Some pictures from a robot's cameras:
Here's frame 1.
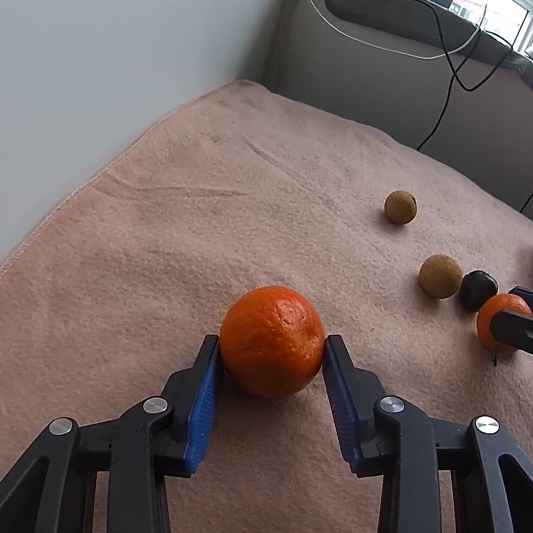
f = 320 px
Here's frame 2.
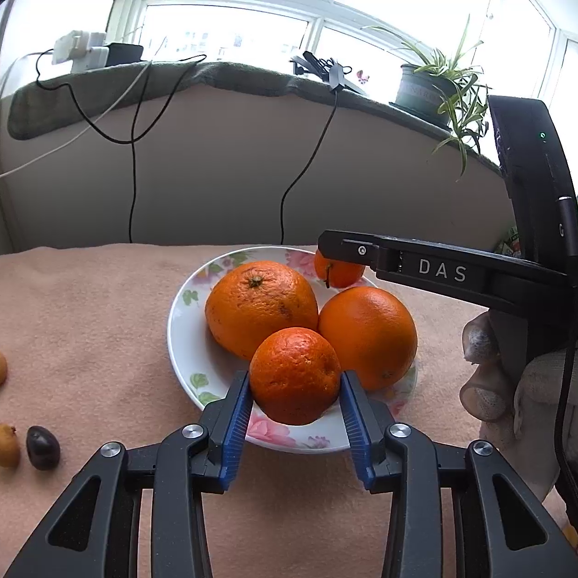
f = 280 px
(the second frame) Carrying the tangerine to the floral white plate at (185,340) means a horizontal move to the left in the frame.
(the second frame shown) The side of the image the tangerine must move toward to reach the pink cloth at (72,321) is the left.
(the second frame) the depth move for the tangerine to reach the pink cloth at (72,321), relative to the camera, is farther
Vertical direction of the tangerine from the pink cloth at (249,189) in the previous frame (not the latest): down
